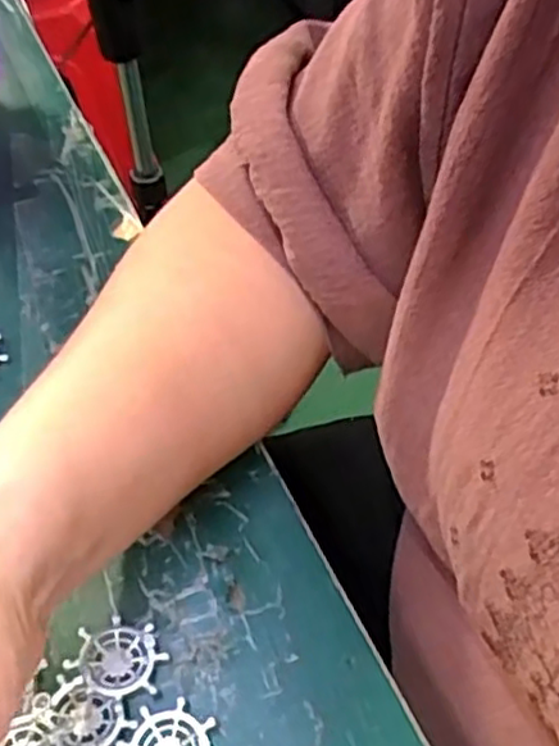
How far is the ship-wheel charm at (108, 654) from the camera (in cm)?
27.5
